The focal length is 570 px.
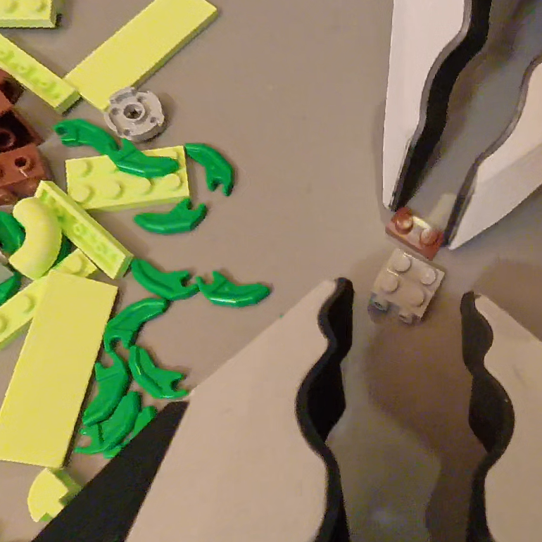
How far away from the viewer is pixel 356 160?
175mm

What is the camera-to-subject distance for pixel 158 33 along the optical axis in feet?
0.650

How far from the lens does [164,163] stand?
0.574 feet

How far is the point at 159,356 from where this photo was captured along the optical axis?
0.529 ft

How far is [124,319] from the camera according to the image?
164mm

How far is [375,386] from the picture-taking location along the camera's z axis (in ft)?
0.485

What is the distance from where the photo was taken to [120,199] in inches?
6.97

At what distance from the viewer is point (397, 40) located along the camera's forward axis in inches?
5.68
